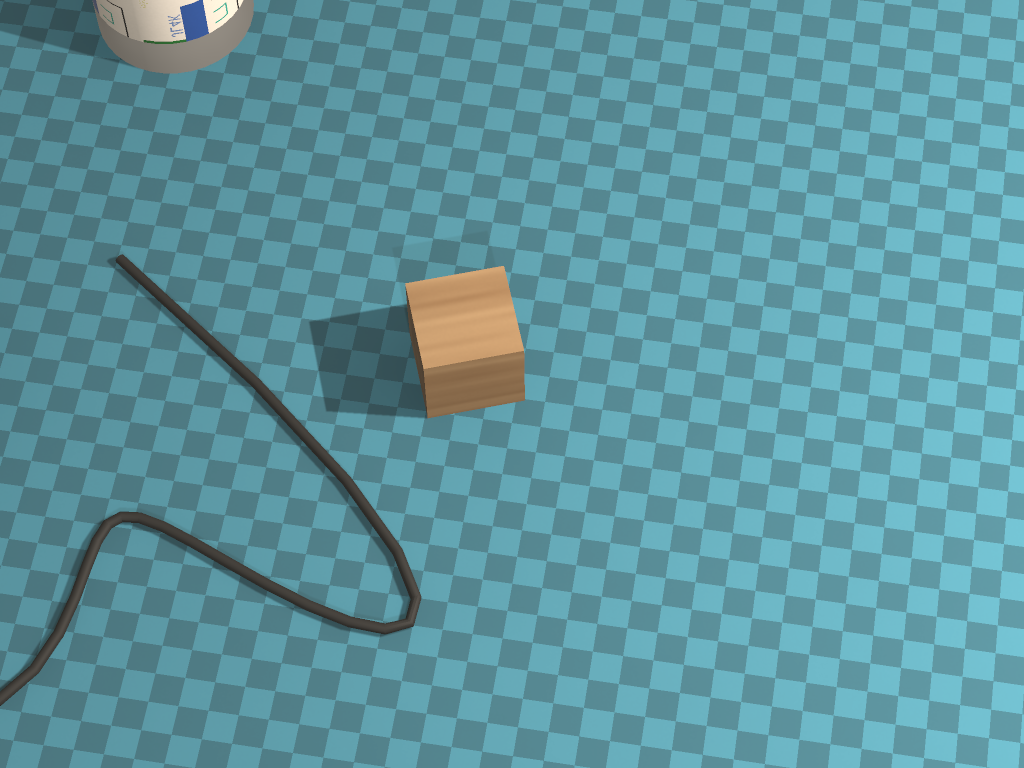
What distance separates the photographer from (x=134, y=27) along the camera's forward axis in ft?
2.541

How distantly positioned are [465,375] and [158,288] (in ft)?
0.330

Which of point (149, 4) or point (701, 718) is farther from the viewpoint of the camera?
point (149, 4)

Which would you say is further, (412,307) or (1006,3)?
(1006,3)

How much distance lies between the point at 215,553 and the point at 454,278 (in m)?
0.101

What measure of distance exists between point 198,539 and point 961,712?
0.699 feet

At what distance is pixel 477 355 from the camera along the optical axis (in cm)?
70.9

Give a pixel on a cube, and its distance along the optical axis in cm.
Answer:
(466, 341), 71.1 cm

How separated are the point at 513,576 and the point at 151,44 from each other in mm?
204

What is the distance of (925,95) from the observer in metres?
0.785

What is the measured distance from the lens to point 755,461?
28.49 inches

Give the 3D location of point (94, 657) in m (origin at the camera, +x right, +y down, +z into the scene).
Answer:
(-0.113, 0.074, 0.697)

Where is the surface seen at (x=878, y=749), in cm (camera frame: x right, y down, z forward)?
(9.7, 9.7, 68.1)

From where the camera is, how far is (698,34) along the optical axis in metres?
0.797

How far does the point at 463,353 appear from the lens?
709 millimetres

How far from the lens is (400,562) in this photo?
70.6 cm

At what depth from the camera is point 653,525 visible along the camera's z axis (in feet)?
2.343

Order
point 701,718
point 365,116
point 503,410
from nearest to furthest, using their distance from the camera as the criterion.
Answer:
point 701,718 < point 503,410 < point 365,116
